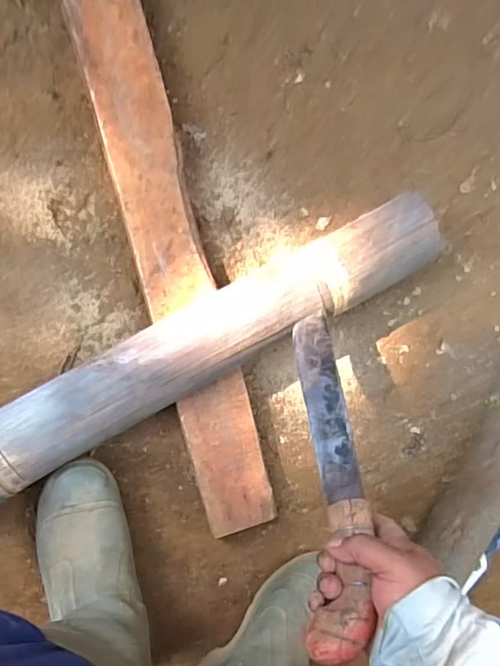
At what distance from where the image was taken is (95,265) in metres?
0.649

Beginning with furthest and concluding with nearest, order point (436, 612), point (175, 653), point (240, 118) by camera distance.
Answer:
point (240, 118), point (175, 653), point (436, 612)

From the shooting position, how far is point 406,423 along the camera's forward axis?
71.7cm

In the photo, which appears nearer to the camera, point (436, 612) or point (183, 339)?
point (436, 612)

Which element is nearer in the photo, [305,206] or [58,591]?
[58,591]

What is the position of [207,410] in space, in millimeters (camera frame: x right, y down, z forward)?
(-52, 94, 616)

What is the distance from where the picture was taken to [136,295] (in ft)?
2.148

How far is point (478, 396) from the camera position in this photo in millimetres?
733

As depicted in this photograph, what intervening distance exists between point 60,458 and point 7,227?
0.285 metres

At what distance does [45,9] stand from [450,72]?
0.514 meters

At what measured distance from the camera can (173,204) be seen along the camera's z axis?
2.146 ft

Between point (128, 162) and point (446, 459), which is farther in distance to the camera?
point (446, 459)

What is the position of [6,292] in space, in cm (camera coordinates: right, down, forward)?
(-28.2, -4.2, 61.5)

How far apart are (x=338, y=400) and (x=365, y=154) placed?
1.271 ft

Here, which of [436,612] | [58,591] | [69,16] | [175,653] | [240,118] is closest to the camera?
[436,612]

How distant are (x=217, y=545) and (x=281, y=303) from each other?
0.301 meters

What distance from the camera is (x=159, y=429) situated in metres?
0.635

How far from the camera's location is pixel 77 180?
0.669 m

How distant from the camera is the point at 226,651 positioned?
1.831 feet

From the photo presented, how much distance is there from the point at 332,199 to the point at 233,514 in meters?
0.420

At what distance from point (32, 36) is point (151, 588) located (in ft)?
2.183

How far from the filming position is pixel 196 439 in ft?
1.996

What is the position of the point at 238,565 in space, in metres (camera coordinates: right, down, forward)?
(-0.014, 0.294, 0.626)
